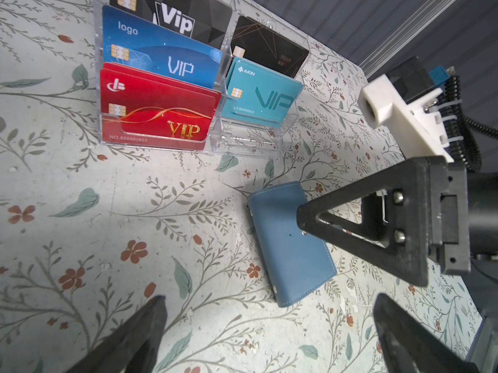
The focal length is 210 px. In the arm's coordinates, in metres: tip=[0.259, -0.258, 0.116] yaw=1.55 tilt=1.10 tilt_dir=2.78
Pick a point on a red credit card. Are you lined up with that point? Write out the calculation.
Red credit card: at (159, 109)
Spot straight below the gripper: (194, 313)
Offset right in the image ≈ -0.066 m
Offset up in the image ≈ 0.142 m
Image right, in the arm's axes = (cos(yaw), sin(yaw)) = (cos(1.55), sin(1.55)) = (0.021, 1.000)
Image up, in the arm's axes = (-sin(yaw), cos(yaw)) = (-1.000, 0.021)
Move = offset right × image right + offset up × image up = -0.066 × (0.021, 1.000) + 0.142 × (-1.000, 0.021) = (-0.143, -0.063) m
Target = tip + move = (0.259, -0.258) + (-0.143, -0.063) = (0.116, -0.321) m
Distance to move = √((-0.143)² + (-0.063)²) = 0.156 m
Lined up (within 0.02 m)? 0.156 ≥ 0.02, so no
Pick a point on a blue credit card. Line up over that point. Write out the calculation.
Blue credit card: at (143, 45)
Spot straight below the gripper: (194, 313)
Offset right in the image ≈ -0.089 m
Offset up in the image ≈ 0.166 m
Image right, in the arm's axes = (cos(yaw), sin(yaw)) = (cos(1.55), sin(1.55)) = (0.021, 1.000)
Image up, in the arm's axes = (-sin(yaw), cos(yaw)) = (-1.000, 0.021)
Move = offset right × image right + offset up × image up = -0.089 × (0.021, 1.000) + 0.166 × (-1.000, 0.021) = (-0.168, -0.086) m
Target = tip + move = (0.259, -0.258) + (-0.168, -0.086) = (0.091, -0.344) m
Distance to move = √((-0.168)² + (-0.086)²) = 0.189 m
Lined up before moving (within 0.02 m)? 0.189 ≥ 0.02, so no
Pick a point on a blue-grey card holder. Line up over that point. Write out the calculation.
Blue-grey card holder: at (296, 255)
Spot straight below the gripper: (194, 313)
Offset right in the image ≈ 0.085 m
Offset up in the image ≈ 0.047 m
Image right, in the arm's axes = (cos(yaw), sin(yaw)) = (cos(1.55), sin(1.55)) = (0.021, 1.000)
Image up, in the arm's axes = (-sin(yaw), cos(yaw)) = (-1.000, 0.021)
Move = offset right × image right + offset up × image up = 0.085 × (0.021, 1.000) + 0.047 × (-1.000, 0.021) = (-0.045, 0.086) m
Target = tip + move = (0.259, -0.258) + (-0.045, 0.086) = (0.214, -0.172) m
Distance to move = √((-0.045)² + 0.086²) = 0.097 m
Lined up before moving (within 0.02 m)? 0.097 ≥ 0.02, so no
